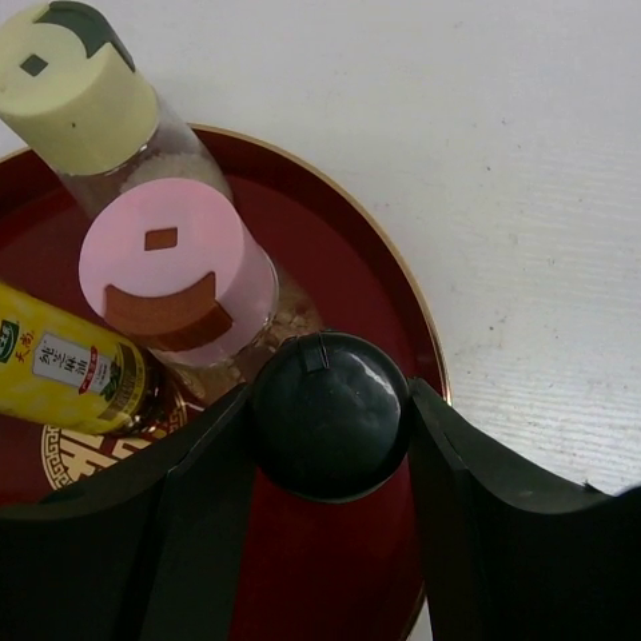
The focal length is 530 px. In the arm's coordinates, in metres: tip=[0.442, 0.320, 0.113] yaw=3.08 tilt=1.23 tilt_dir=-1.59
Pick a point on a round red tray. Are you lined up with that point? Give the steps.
Round red tray: at (330, 570)
Where the gripper would land, going straight down: (332, 393)
Offset right in the image ≈ -0.014 m
Offset up in the image ≈ -0.053 m
Image right, in the arm's axes = (cos(yaw), sin(yaw)) = (cos(3.08), sin(3.08)) = (-0.998, 0.062)
Image up, in the arm's axes = (-sin(yaw), cos(yaw)) = (-0.062, -0.998)
Move = offset right × image right + offset up × image up = -0.014 × (-0.998, 0.062) + (-0.053) × (-0.062, -0.998) = (0.017, 0.052) m
Goal = tip + move = (0.442, 0.320) + (0.017, 0.052) = (0.459, 0.372) m
Length of the move = √(0.017² + 0.052²) = 0.055 m
Lined up (within 0.02 m)? 0.055 ≥ 0.02, so no
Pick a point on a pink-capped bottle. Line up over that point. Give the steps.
Pink-capped bottle: at (176, 273)
Where the gripper would land, going straight down: (332, 393)
Offset right in the image ≈ -0.038 m
Offset up in the image ≈ 0.028 m
Image right, in the arm's axes = (cos(yaw), sin(yaw)) = (cos(3.08), sin(3.08)) = (-0.998, 0.062)
Image up, in the arm's axes = (-sin(yaw), cos(yaw)) = (-0.062, -0.998)
Move = offset right × image right + offset up × image up = -0.038 × (-0.998, 0.062) + 0.028 × (-0.062, -0.998) = (0.036, -0.030) m
Goal = tip + move = (0.442, 0.320) + (0.036, -0.030) = (0.478, 0.290) m
Length of the move = √(0.036² + (-0.030)²) = 0.047 m
Lined up before the move (within 0.02 m)? 0.047 ≥ 0.02, so no
